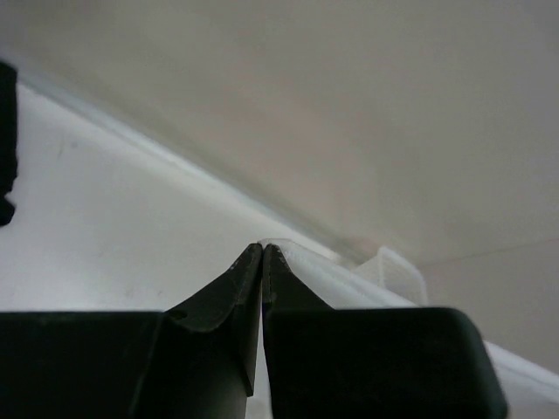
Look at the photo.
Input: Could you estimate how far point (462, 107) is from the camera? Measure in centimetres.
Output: Close to 43.8 centimetres.
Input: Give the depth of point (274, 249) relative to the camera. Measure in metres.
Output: 0.137 metres.
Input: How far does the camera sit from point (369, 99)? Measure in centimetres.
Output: Depth: 43.4 centimetres.
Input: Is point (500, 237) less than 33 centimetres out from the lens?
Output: no
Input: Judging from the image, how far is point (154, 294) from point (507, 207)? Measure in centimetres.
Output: Around 64.9 centimetres.
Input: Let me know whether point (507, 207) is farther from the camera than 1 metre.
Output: no
